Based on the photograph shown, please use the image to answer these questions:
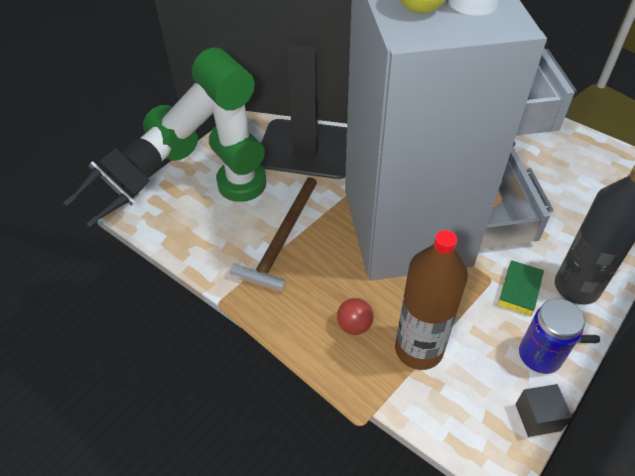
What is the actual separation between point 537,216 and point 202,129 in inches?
73.18

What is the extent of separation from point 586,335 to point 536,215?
0.24 m

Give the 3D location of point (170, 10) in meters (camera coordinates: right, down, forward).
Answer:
(-0.292, -0.452, 1.201)

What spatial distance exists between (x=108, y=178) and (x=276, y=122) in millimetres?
458

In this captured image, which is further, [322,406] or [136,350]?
[136,350]

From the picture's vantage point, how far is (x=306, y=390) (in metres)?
1.92

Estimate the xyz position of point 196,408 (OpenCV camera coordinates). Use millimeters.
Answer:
(-375, 530, 1885)

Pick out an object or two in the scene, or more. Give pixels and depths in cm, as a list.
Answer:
- hammer (276, 246): 120.4 cm
- bottle (431, 302): 89.5 cm

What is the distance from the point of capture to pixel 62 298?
84.51 inches

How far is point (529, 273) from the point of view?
1157mm

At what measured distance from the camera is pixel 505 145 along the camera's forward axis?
94.6 cm

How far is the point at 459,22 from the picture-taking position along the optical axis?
82.9cm

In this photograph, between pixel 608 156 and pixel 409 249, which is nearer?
pixel 409 249

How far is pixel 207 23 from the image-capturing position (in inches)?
47.50

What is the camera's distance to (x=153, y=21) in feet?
10.74

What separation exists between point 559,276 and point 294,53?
667 millimetres

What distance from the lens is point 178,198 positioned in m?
1.32
